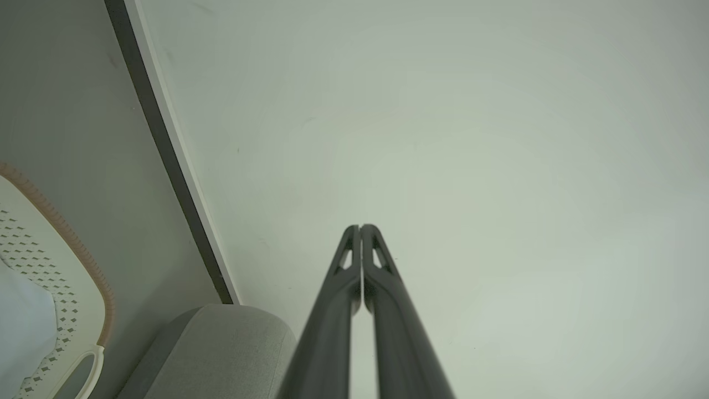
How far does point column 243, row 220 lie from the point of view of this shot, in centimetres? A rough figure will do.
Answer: 76 centimetres.
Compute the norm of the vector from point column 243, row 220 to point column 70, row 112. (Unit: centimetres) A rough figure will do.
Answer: 42 centimetres.
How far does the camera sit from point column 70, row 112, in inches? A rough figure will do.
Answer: 17 inches.
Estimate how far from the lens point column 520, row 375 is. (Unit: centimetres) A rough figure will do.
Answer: 115 centimetres.
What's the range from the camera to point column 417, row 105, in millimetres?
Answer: 572 millimetres.
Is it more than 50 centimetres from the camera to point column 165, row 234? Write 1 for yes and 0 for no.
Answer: 1
